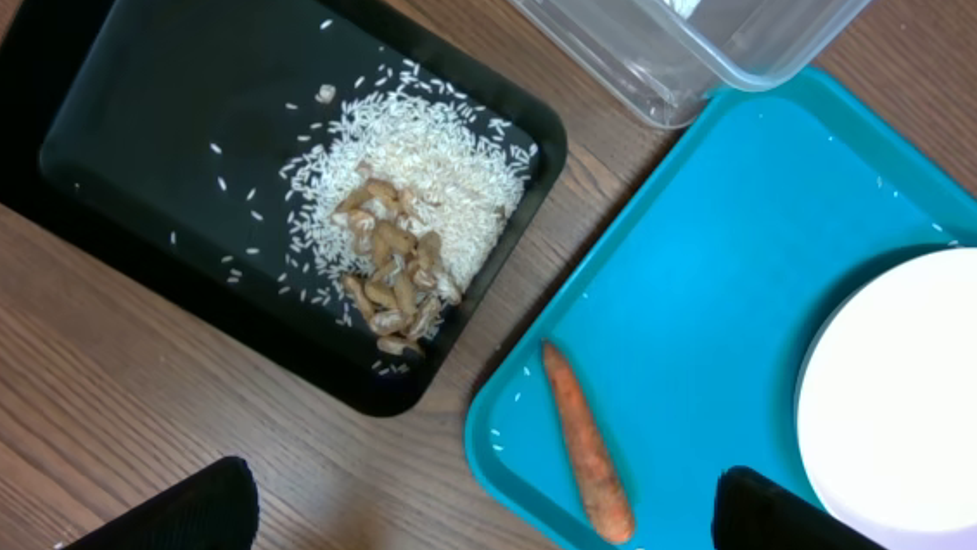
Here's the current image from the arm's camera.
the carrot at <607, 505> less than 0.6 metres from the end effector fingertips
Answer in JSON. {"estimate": true}
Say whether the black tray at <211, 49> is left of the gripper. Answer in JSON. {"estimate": true}
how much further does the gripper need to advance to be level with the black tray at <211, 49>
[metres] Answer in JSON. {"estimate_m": 0.27}
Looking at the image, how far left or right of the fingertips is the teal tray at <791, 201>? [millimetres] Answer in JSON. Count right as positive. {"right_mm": 177}
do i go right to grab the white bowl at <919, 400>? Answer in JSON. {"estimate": true}
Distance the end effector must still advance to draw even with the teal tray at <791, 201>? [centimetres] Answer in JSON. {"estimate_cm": 25}
